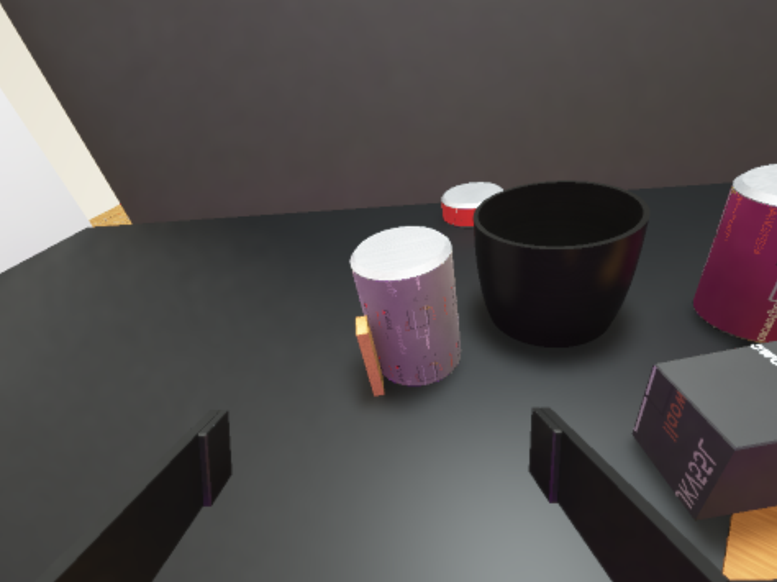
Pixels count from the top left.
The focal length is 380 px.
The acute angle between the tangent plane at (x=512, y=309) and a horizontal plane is 83 degrees.
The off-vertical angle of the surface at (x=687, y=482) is 0 degrees.
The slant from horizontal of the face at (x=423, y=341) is 90 degrees.
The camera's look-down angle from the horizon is 34 degrees.
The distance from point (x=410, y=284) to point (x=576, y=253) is 0.112 m.
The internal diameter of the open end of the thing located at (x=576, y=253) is 0.118 m.
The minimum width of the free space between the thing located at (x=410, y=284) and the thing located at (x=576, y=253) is 0.031 m.
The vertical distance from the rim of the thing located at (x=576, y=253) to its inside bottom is 0.097 m.
